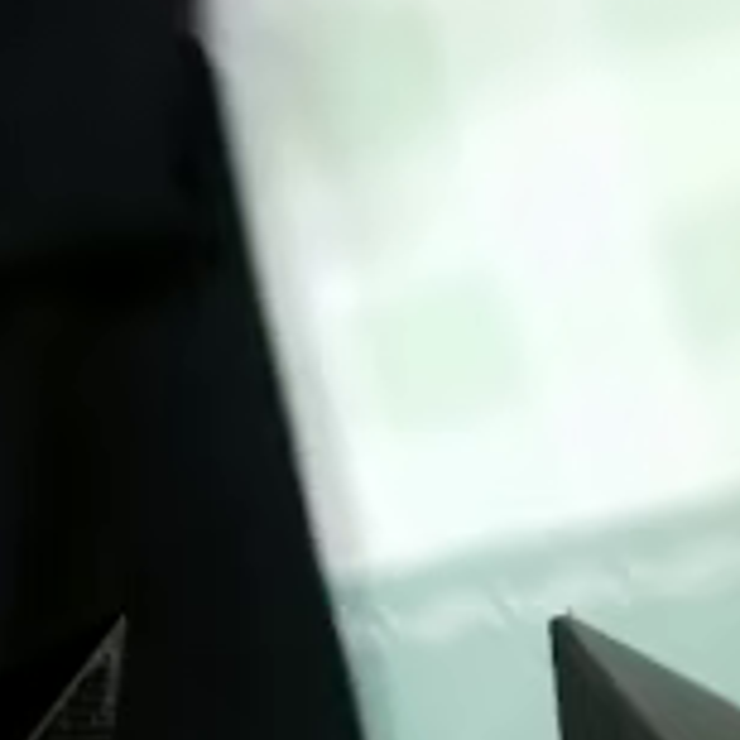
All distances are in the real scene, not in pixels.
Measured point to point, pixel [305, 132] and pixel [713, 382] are 13 cm apart.
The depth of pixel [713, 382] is 29 cm.
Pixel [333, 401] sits 33 cm from the camera.
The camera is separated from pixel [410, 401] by 32 cm.
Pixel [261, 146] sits 32 cm from the camera.
